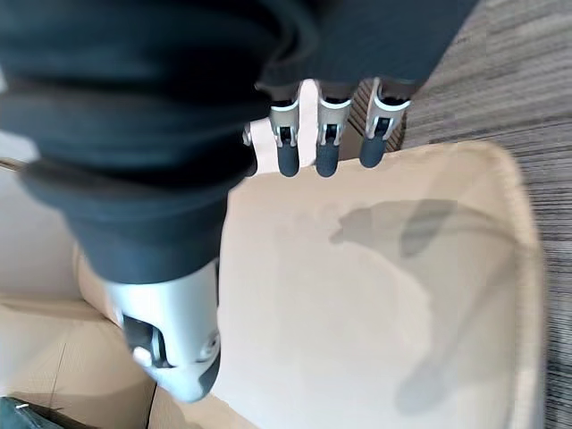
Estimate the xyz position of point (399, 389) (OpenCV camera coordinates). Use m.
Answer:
(0.077, 0.098, 0.171)

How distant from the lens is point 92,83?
44mm

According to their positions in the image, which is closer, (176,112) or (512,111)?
(176,112)

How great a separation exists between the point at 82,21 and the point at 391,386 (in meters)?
0.210

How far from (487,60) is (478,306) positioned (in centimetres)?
76.2

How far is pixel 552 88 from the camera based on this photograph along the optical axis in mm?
553

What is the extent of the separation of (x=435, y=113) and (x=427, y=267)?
2.224 feet

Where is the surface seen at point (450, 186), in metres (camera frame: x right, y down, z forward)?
(0.110, -0.026, 0.175)

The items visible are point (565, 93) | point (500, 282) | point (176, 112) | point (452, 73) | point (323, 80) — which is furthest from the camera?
point (452, 73)

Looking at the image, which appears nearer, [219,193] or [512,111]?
[219,193]

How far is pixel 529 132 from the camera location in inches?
22.20

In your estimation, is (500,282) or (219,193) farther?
(500,282)

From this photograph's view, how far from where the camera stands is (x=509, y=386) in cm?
13.8

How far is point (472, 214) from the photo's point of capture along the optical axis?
166mm

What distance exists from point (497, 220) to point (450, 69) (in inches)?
29.14

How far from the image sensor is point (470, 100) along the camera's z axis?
0.653m

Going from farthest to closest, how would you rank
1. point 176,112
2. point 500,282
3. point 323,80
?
point 500,282 → point 323,80 → point 176,112

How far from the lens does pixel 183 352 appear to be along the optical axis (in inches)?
3.26

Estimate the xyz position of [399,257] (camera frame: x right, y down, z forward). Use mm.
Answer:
(83, 20, 187)

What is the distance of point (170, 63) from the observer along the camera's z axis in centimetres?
4.4

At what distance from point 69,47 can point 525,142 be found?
764 mm

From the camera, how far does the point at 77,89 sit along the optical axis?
0.044 metres

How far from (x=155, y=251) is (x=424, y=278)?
16.6cm
